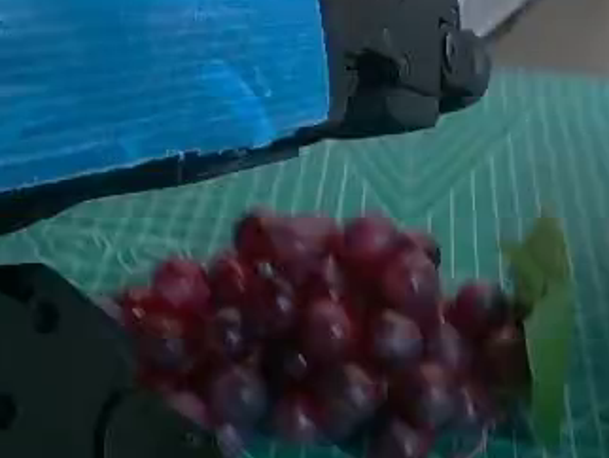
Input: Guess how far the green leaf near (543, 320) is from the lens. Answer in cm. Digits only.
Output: 20.7
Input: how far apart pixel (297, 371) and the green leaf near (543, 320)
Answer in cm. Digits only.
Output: 7.2
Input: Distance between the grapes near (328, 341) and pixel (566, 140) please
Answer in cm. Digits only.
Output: 22.0
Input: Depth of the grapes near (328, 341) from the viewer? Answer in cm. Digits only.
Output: 20.3
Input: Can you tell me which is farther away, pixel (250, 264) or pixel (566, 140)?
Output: pixel (566, 140)
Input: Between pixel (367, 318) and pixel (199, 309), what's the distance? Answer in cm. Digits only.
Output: 4.8
